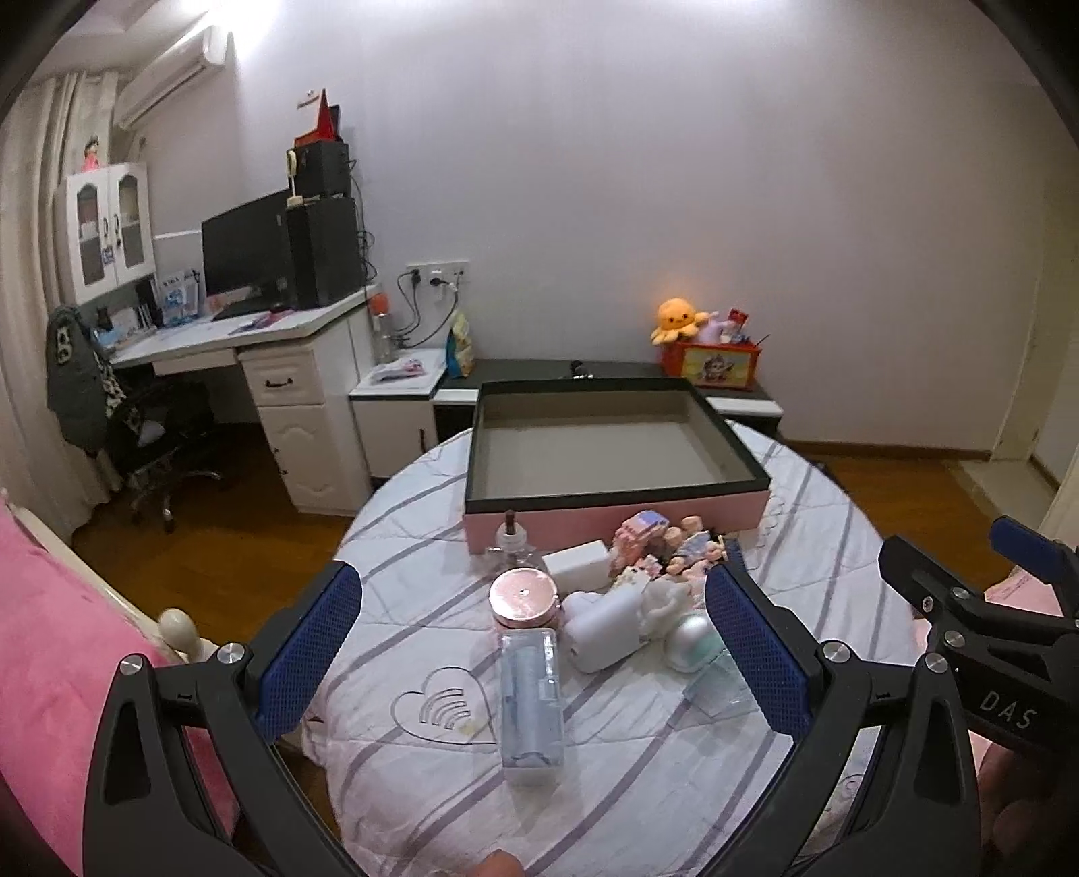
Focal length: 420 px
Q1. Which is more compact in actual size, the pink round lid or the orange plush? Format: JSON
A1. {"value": "pink round lid"}

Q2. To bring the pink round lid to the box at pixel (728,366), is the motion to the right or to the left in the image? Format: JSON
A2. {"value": "right"}

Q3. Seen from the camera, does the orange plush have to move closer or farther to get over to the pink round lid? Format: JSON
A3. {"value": "closer"}

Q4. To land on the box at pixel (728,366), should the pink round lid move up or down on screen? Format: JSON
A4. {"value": "up"}

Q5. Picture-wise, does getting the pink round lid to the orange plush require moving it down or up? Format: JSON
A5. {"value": "up"}

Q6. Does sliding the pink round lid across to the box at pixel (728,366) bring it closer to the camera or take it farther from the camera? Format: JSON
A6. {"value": "farther"}

